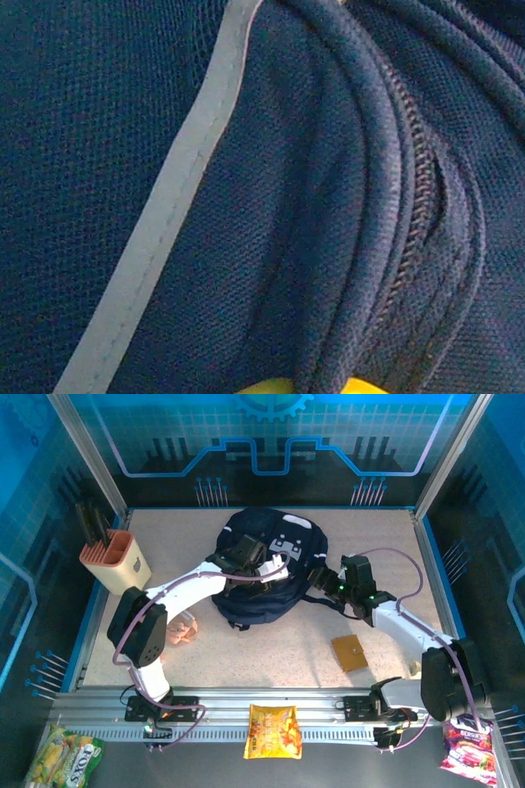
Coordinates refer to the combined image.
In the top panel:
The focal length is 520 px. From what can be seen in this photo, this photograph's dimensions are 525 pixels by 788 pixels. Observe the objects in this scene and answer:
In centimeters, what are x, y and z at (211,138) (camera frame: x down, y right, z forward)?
(-1.1, -1.0, 10.2)

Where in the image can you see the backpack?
(39,170)

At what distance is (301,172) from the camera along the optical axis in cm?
9.3

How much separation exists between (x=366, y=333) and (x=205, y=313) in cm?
3.3

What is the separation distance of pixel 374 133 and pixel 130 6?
63mm

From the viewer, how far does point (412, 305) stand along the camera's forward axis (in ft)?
0.282

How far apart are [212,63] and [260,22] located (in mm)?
13

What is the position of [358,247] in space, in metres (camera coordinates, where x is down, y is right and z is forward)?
(0.008, 0.015, 0.078)

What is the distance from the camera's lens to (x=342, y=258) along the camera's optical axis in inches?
3.10

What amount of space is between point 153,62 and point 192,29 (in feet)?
0.034

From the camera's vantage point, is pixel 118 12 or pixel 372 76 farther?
pixel 118 12

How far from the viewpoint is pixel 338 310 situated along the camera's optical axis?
76 millimetres

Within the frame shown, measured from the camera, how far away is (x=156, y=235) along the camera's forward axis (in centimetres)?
10.1

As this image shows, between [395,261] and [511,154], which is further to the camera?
[511,154]

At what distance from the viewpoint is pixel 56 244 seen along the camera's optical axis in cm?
10.5

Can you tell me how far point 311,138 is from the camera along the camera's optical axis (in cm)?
9.3

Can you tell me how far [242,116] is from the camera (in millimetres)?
101

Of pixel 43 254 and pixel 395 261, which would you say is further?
pixel 43 254
